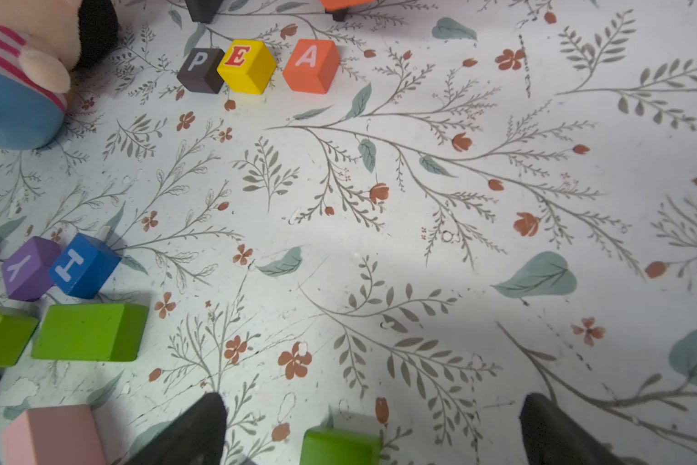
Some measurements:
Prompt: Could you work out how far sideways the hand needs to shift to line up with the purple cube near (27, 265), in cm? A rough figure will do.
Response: 23 cm to the left

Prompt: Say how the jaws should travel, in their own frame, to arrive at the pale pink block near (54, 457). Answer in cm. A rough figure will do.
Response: 15 cm to the left; 6 cm down; 2 cm forward

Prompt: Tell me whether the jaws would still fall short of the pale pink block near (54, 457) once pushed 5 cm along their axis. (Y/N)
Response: N

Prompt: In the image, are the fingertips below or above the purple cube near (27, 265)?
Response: below

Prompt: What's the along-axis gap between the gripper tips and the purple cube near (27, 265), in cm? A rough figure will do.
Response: 11 cm

